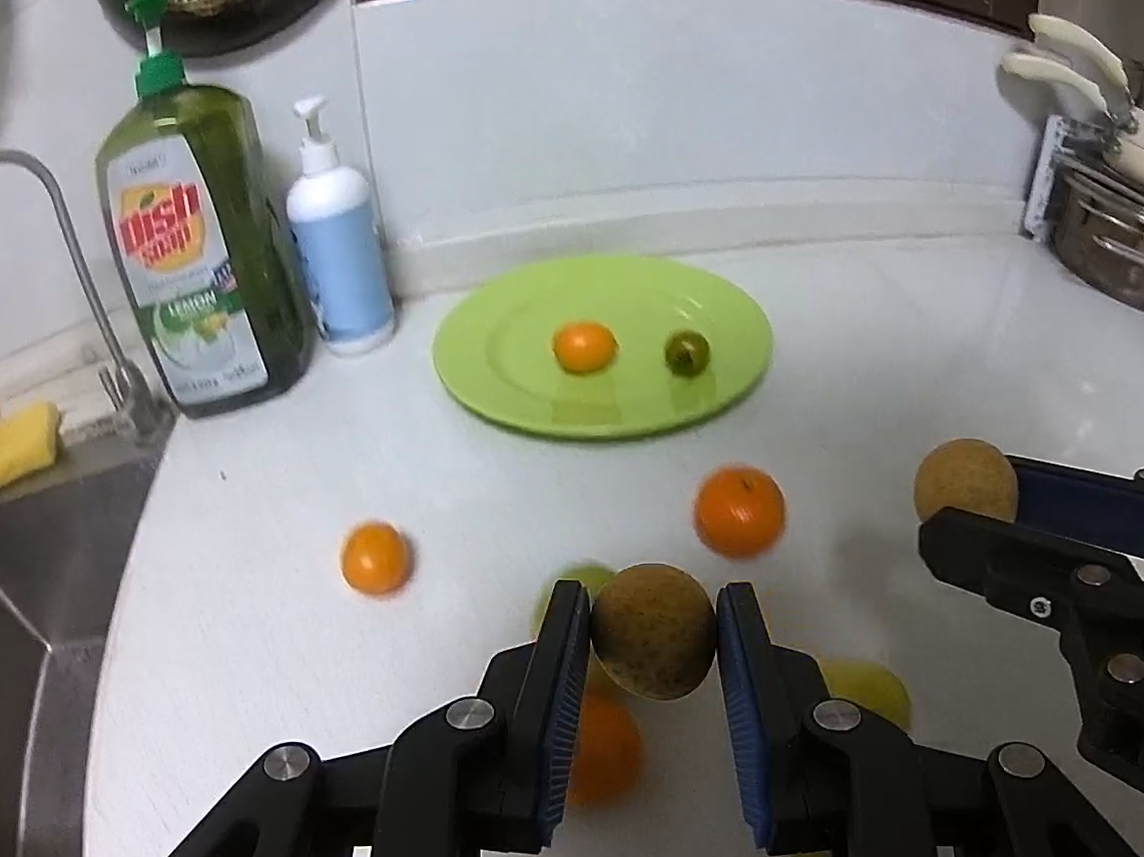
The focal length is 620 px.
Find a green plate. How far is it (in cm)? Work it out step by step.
Position in the image: (495, 362)
Edges: (433, 347), (770, 347)
Size in pixels = 770 - 433 = 337 px
Actual size ≈ 22.0 cm
Depth = focal length · actual size / size in pixels = 620 · 22.0 / 337 = 40.5 cm
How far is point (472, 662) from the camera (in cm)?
23.7
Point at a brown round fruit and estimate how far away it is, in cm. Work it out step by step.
Position in the image: (650, 615)
Edges: (654, 564), (654, 698)
Size in pixels = 698 - 564 = 134 px
Actual size ≈ 2.7 cm
Depth = focal length · actual size / size in pixels = 620 · 2.7 / 134 = 12.5 cm
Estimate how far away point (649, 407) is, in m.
0.348
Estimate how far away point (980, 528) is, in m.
0.123
